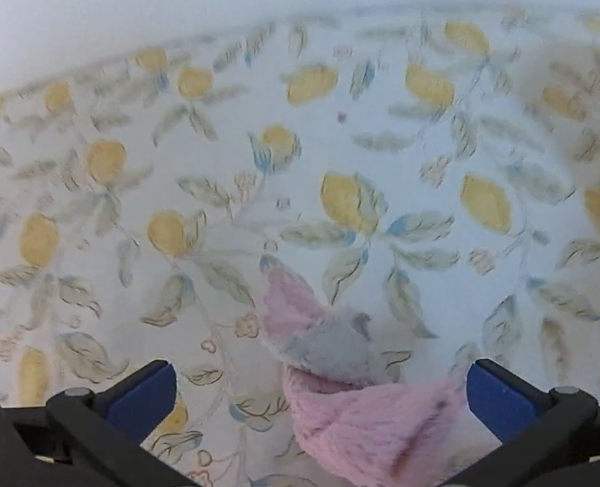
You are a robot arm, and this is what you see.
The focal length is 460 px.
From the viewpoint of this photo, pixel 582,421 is 74mm away.
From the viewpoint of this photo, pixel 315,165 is 293mm away.
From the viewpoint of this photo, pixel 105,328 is 254mm away.
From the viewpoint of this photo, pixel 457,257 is 257mm away.
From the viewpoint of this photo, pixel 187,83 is 347mm away.
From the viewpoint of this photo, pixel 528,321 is 236mm away.
